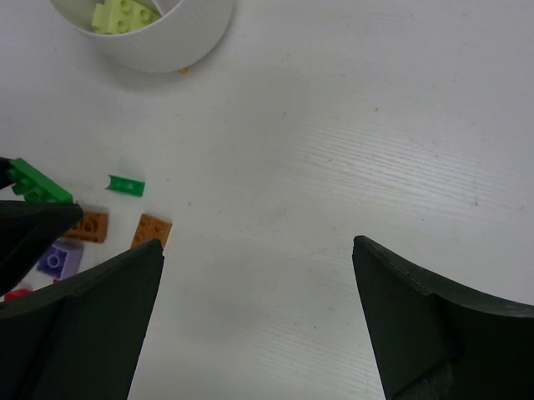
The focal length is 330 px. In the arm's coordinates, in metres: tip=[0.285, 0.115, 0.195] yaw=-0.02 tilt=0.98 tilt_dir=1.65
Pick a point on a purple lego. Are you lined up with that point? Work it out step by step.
Purple lego: at (58, 262)
Going straight down, the gripper lands at: (291, 239)
Gap right in the picture ≈ -0.234 m
Gap up in the picture ≈ -0.022 m
Picture right, in the arm's axes = (cos(yaw), sin(yaw)) = (cos(-0.02), sin(-0.02)) = (1.000, -0.020)
Picture up, in the arm's axes = (-sin(yaw), cos(yaw)) = (0.020, 1.000)
Move = gap right * picture right + gap up * picture up = -0.234 * (1.000, -0.020) + (-0.022) * (0.020, 1.000) = (-0.234, -0.017) m
Target = tip + move = (0.285, 0.115) + (-0.234, -0.017) = (0.051, 0.098) m
Distance to move = sqrt((-0.234)^2 + (-0.017)^2) = 0.235 m
Lined up (within 0.02 m)? 0.235 >= 0.02, so no
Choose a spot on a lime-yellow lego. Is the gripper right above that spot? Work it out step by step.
Lime-yellow lego: at (115, 16)
Going straight down, the gripper lands at: (291, 239)
Gap right in the picture ≈ -0.126 m
Gap up in the picture ≈ 0.177 m
Picture right, in the arm's axes = (cos(yaw), sin(yaw)) = (cos(-0.02), sin(-0.02)) = (1.000, -0.020)
Picture up, in the arm's axes = (-sin(yaw), cos(yaw)) = (0.020, 1.000)
Move = gap right * picture right + gap up * picture up = -0.126 * (1.000, -0.020) + 0.177 * (0.020, 1.000) = (-0.122, 0.180) m
Target = tip + move = (0.285, 0.115) + (-0.122, 0.180) = (0.163, 0.295) m
Distance to move = sqrt((-0.122)^2 + 0.180^2) = 0.217 m
Lined up (within 0.02 m)? 0.217 >= 0.02, so no
